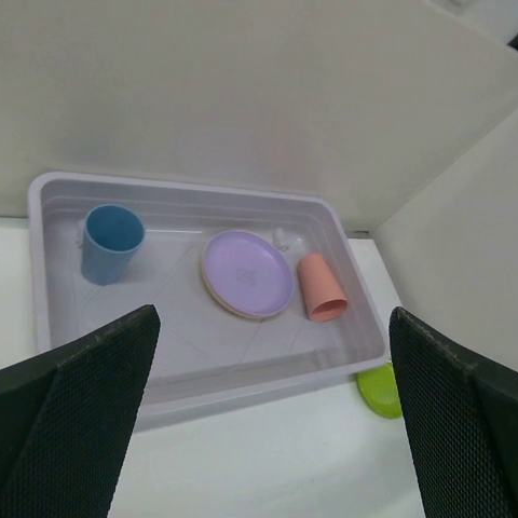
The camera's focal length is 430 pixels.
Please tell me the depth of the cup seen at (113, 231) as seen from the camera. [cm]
67.5 centimetres

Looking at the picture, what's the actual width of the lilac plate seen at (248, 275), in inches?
7.8 inches

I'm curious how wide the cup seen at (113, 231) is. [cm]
8.1 centimetres

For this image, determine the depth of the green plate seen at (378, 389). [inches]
35.2 inches

